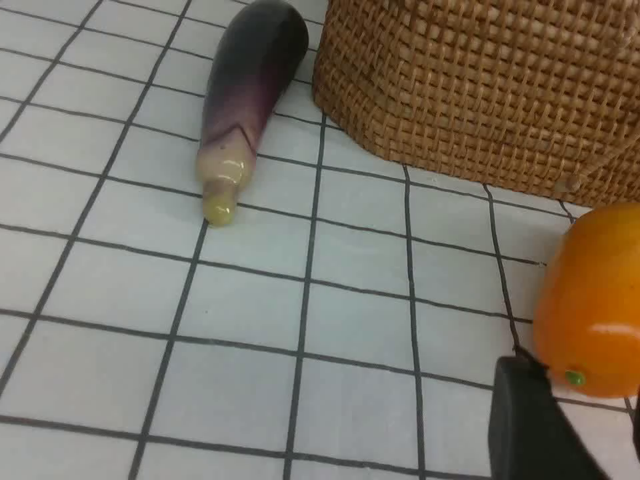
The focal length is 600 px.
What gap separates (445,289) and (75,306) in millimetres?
157

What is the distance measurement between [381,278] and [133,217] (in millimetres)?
112

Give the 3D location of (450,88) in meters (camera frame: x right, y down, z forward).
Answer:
(0.063, -0.073, 0.289)

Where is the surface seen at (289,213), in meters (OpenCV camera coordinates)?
(-0.015, -0.013, 0.291)

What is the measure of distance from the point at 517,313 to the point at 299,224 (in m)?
0.11

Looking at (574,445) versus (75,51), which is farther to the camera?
(75,51)

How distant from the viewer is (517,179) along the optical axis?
0.33 metres

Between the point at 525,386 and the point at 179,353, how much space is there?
0.15 m

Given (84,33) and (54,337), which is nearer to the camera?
(54,337)

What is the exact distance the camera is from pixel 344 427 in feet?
0.72

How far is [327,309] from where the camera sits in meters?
0.26

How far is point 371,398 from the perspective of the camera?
22.9 centimetres

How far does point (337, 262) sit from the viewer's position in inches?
10.85

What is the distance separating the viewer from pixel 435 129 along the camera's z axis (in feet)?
1.01

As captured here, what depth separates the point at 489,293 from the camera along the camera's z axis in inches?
11.20

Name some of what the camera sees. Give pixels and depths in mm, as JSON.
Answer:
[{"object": "mango", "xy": [618, 300], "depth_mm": 217}]

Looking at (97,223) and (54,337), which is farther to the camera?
(97,223)

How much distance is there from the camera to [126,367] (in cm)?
21.6
